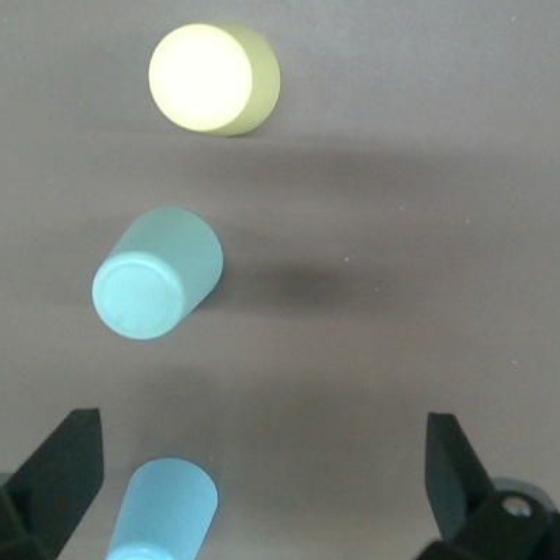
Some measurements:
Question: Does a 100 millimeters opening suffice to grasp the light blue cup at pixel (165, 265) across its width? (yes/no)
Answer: yes

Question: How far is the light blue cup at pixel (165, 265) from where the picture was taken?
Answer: About 32.3 centimeters.

